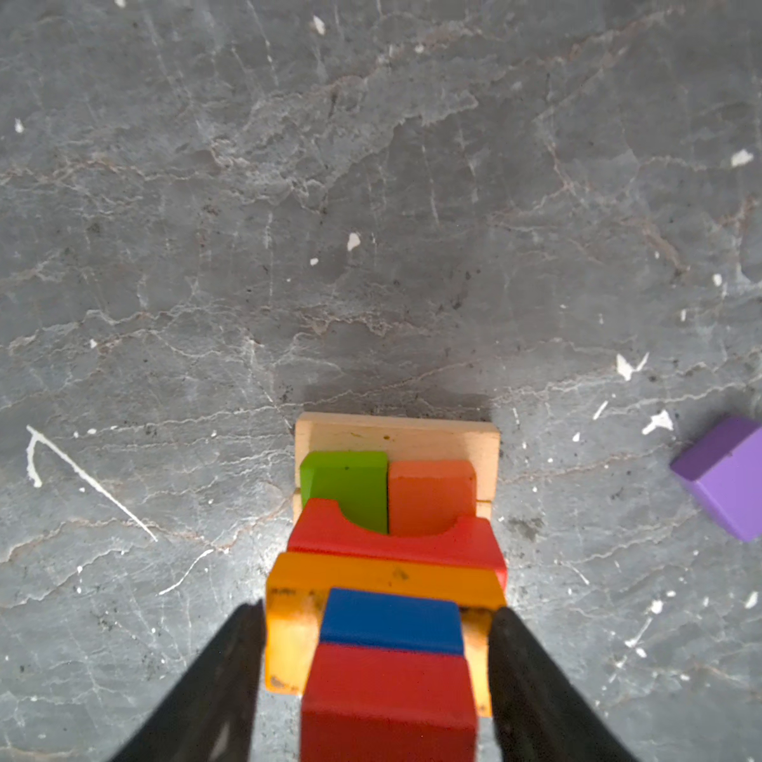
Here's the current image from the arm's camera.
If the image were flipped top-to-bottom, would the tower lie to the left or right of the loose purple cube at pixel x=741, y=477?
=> left
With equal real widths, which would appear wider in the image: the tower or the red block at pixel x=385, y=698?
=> the red block
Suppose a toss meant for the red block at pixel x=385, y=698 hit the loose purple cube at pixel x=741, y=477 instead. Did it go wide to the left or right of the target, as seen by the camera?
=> right
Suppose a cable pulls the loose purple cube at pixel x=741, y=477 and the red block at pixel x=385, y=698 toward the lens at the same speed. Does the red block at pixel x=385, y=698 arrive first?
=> yes
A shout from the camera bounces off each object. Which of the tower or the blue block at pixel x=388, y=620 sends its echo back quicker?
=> the blue block
